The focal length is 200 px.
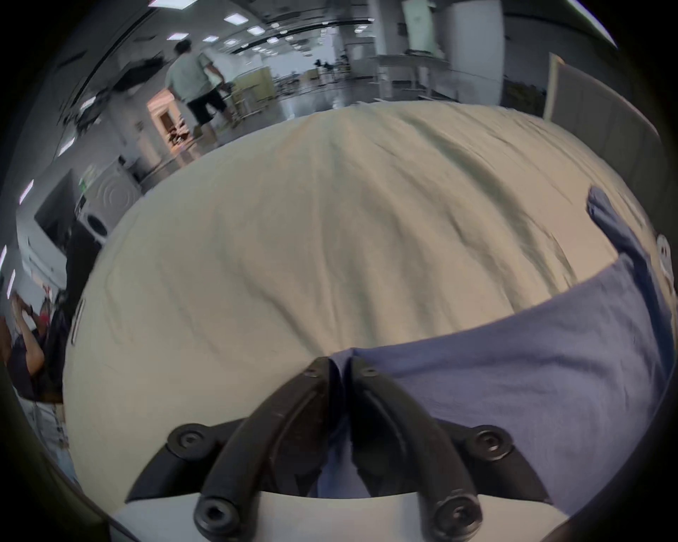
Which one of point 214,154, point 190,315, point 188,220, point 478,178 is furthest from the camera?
point 214,154

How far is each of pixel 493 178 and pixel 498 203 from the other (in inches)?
2.20

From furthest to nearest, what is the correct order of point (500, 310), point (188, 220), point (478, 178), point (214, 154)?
point (214, 154)
point (188, 220)
point (478, 178)
point (500, 310)

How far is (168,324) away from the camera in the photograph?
0.472ft

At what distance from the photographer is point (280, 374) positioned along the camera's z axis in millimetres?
109

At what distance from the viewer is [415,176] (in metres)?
0.20

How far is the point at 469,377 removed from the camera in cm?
10.6

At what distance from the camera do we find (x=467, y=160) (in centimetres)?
20.8

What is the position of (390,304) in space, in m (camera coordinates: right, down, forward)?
(0.032, 0.020, 0.123)

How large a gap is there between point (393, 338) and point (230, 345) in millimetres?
111

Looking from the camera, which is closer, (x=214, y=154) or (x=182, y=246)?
(x=182, y=246)

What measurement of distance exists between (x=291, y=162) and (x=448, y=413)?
336 millimetres

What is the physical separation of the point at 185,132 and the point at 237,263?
24.276 feet

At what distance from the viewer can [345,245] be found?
0.15 meters

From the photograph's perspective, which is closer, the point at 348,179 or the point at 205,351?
the point at 205,351

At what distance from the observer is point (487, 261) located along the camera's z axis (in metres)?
0.12

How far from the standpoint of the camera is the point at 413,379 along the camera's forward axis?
0.11 meters

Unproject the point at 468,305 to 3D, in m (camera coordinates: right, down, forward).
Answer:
(0.084, 0.021, 0.112)

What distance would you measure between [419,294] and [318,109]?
3.54 meters

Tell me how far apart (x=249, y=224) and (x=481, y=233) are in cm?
22.0

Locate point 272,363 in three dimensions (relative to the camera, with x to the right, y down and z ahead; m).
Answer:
(-0.042, 0.058, 0.114)

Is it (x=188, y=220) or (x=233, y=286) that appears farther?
(x=188, y=220)

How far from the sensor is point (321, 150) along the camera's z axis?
0.27 m
